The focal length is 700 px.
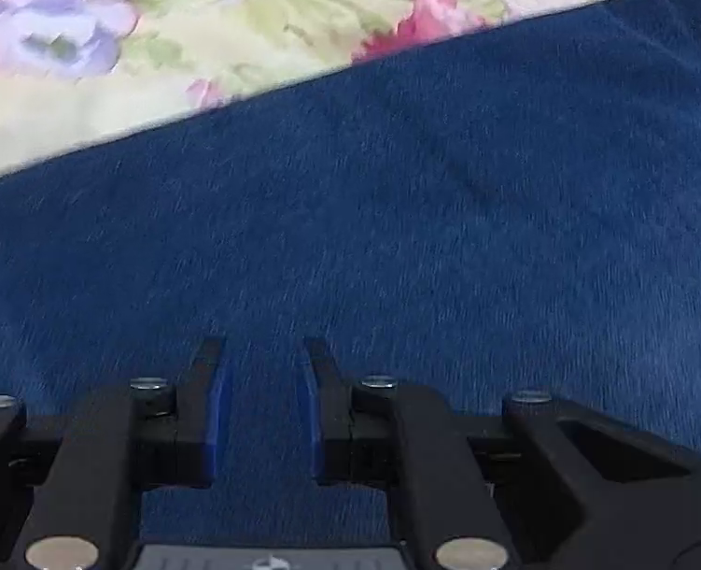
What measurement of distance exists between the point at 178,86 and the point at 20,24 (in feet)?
0.262

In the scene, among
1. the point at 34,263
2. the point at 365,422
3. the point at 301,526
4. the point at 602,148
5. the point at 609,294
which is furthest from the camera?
the point at 602,148

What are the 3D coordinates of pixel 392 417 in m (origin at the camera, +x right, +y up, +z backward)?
(0.006, -0.020, -0.102)

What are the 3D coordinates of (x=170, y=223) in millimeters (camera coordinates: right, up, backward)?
(-59, 20, -222)

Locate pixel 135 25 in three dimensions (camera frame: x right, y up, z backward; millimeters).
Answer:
(-90, 108, -269)

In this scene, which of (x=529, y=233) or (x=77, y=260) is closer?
(x=77, y=260)

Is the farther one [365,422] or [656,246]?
[656,246]

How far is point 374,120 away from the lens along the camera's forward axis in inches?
10.02

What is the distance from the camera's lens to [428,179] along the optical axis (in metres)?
0.252

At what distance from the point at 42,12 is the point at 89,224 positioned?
0.118 m

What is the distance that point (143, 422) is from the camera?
10.0 centimetres

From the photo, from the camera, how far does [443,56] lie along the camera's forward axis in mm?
276

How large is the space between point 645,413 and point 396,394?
0.135m

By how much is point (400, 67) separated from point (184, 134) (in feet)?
0.300

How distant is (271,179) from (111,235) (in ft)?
0.194

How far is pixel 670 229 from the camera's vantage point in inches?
10.22

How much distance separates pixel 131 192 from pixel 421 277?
101 millimetres

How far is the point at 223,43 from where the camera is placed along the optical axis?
0.273m

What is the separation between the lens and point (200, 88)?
25.7cm

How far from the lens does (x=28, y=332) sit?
0.629ft

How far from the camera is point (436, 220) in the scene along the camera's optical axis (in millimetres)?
244

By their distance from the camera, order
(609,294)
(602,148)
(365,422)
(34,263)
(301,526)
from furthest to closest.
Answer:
(602,148) → (609,294) → (34,263) → (301,526) → (365,422)
